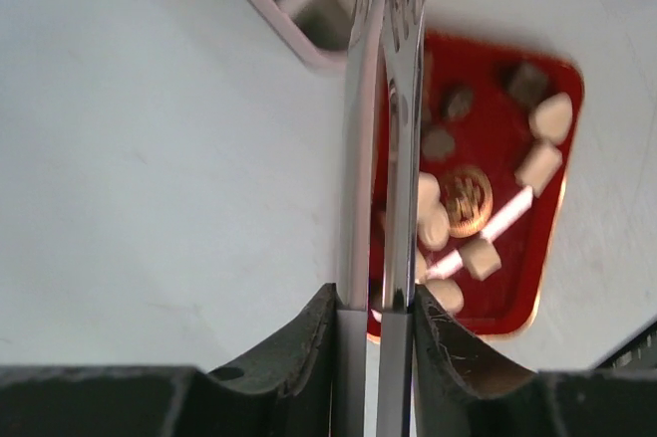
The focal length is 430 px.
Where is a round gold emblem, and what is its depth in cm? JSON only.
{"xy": [465, 184], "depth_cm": 35.3}
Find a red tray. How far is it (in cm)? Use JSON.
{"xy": [471, 64], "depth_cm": 32.6}
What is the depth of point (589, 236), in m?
0.41
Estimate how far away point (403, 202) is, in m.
0.12
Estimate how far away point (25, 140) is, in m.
0.27
